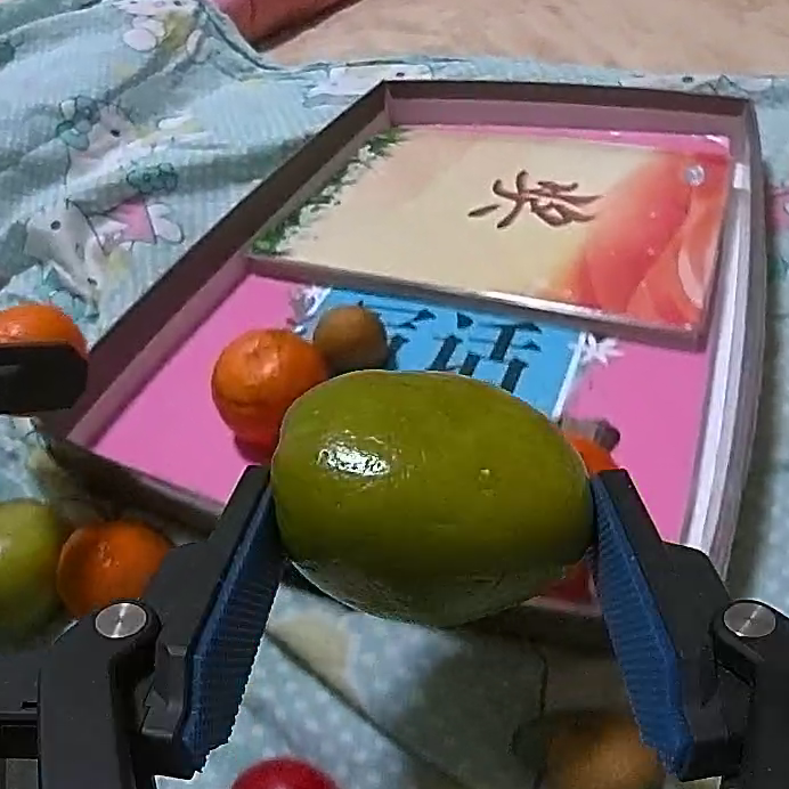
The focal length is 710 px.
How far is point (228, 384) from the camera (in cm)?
22.4
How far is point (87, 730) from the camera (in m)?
0.057
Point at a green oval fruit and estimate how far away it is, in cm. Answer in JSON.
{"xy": [431, 496], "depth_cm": 10.0}
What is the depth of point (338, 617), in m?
0.165
